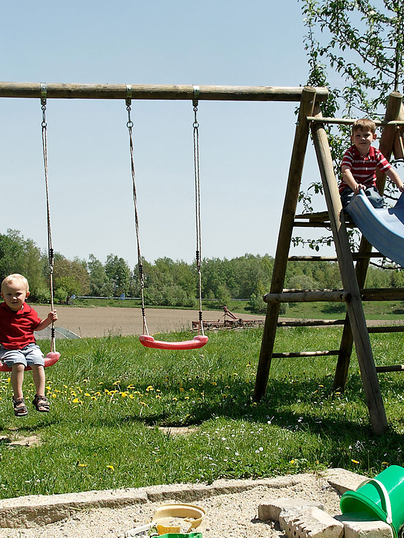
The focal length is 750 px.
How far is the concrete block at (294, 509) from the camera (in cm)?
407.8
